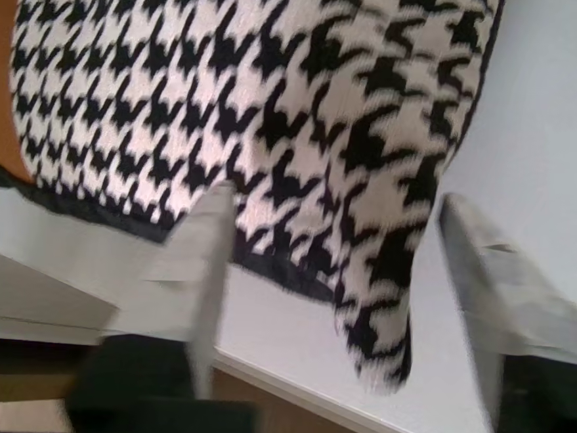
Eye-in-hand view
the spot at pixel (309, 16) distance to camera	128 mm
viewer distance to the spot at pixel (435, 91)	120 mm
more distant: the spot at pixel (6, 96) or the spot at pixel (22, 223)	the spot at pixel (22, 223)
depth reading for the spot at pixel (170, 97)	168 mm
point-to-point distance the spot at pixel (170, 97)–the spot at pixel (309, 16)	68 mm
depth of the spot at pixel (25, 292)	556 mm
